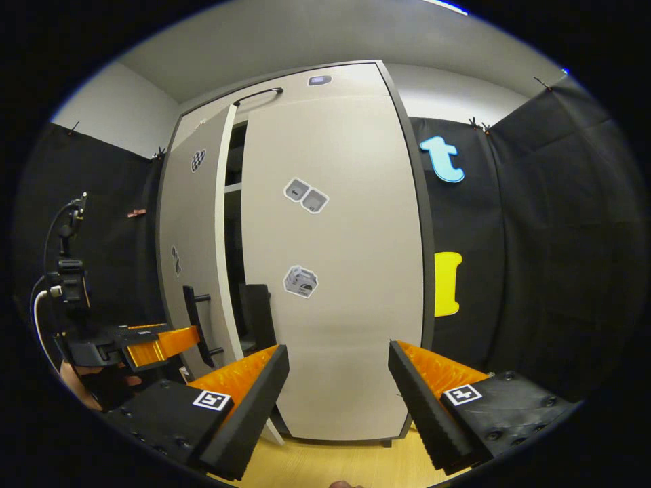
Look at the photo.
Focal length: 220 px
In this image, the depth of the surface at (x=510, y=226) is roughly 29.0 in.
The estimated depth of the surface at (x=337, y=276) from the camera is 11.6 in.
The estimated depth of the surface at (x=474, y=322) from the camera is 31.3 in.
